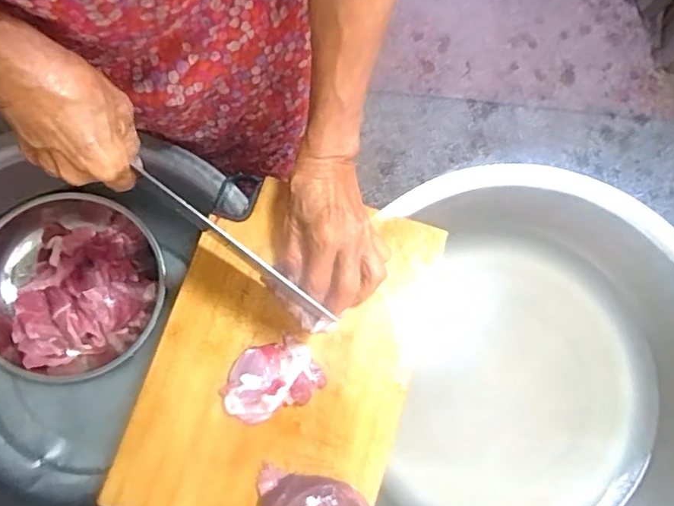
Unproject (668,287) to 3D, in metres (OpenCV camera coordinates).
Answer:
(0.356, 0.037, 0.571)

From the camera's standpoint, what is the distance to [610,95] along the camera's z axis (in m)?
1.32

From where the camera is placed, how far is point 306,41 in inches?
20.16

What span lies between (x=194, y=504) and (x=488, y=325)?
37.6 centimetres

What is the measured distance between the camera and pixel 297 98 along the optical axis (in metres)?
0.56

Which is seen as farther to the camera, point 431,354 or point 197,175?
point 431,354

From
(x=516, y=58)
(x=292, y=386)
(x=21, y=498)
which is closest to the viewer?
(x=292, y=386)

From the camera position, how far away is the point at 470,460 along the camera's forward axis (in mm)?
578

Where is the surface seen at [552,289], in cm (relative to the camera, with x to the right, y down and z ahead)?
(25.5, 4.4, 63.0)

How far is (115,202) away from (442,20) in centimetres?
106.2

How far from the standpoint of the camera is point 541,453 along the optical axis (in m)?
0.58

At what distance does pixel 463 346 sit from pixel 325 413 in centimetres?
22.6

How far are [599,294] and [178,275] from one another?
19.29 inches

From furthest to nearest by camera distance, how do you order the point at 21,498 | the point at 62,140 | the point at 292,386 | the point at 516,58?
the point at 516,58, the point at 21,498, the point at 292,386, the point at 62,140

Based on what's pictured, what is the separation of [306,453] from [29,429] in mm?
325

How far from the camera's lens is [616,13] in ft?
4.57

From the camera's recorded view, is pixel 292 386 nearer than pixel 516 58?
Yes

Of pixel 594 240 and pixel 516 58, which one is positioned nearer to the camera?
pixel 594 240

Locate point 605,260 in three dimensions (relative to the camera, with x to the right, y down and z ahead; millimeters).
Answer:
(310, 9, 615)

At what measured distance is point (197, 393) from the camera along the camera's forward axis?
47.6cm

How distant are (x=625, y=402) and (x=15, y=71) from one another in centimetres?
62.8

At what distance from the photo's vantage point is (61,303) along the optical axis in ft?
1.88

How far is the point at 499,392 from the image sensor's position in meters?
0.61
